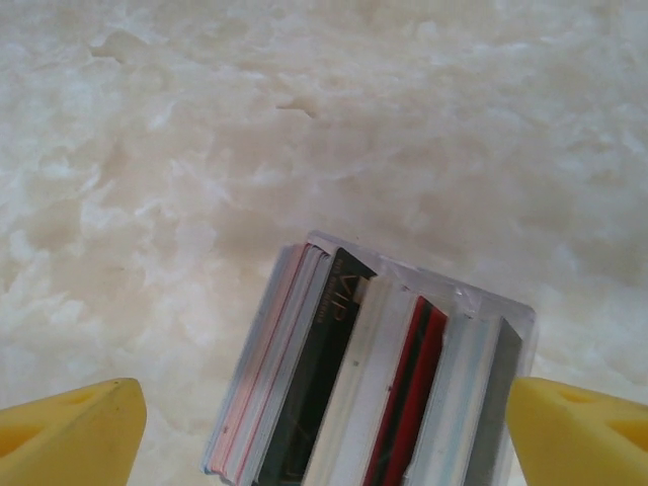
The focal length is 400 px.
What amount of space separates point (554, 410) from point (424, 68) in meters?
0.239

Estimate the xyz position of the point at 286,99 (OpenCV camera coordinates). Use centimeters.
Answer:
(-2.6, -9.9, 26.6)

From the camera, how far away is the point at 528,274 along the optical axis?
215 millimetres

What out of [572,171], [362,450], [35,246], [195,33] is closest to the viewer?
[362,450]

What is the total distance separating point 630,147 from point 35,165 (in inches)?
15.04

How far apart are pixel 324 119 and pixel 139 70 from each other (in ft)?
0.480

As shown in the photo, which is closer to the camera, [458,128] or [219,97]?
[458,128]

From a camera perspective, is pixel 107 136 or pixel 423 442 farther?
pixel 107 136

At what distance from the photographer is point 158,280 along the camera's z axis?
0.239 meters

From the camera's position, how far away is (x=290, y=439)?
0.139m

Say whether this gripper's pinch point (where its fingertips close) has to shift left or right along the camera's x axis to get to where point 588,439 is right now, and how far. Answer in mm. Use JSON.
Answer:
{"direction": "right", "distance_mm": 44}

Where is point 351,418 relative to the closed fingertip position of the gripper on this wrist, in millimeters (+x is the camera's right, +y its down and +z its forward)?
(9, 26, 50)

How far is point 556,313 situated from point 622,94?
0.472ft

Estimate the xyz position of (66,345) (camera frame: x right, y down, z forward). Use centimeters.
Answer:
(-15.3, 5.8, 23.4)

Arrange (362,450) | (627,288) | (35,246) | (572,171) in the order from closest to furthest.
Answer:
(362,450), (627,288), (572,171), (35,246)

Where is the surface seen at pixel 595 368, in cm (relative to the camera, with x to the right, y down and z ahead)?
(13.7, 6.1, 19.8)

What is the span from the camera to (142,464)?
210 millimetres

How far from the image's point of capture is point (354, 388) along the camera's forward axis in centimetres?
14.6

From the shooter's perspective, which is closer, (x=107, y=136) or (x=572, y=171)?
(x=572, y=171)

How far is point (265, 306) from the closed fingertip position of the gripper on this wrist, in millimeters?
59

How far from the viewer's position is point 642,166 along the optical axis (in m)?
0.225

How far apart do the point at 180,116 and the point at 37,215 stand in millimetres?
115

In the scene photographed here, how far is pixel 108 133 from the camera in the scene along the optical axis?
0.275 metres

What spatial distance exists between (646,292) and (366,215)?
15.3cm

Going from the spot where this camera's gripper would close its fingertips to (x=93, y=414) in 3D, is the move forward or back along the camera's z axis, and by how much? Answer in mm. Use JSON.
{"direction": "back", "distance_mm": 19}

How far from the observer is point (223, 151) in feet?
0.854

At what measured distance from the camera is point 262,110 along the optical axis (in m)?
0.266
